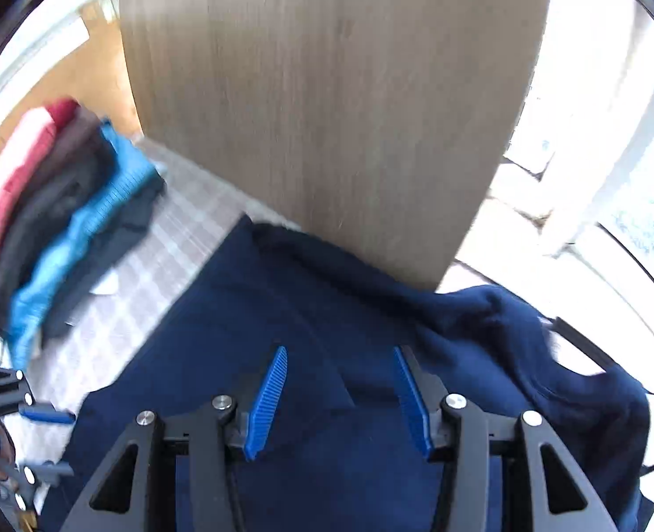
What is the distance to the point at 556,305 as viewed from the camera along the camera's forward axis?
14.4cm

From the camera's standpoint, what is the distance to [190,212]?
0.729 feet

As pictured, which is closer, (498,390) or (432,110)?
(432,110)

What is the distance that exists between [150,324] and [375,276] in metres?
0.168

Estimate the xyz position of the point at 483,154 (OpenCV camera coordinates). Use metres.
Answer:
(0.064, -0.047, 0.092)

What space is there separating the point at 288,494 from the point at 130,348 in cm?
15.4

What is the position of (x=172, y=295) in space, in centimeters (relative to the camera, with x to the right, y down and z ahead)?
(-11.7, 2.1, 18.1)

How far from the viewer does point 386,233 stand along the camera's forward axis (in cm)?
15.9

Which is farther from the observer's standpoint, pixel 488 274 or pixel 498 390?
pixel 488 274

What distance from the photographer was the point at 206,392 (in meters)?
0.142

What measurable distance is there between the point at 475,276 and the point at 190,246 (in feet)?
0.708

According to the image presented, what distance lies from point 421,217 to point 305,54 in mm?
107

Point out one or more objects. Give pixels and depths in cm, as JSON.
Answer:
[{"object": "wooden panel", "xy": [329, 117], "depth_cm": 13.1}]

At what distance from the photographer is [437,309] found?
145mm

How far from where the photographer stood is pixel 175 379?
0.478ft

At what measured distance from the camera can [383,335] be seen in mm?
155

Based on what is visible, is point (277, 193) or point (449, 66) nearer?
point (449, 66)

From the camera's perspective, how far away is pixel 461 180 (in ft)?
0.350
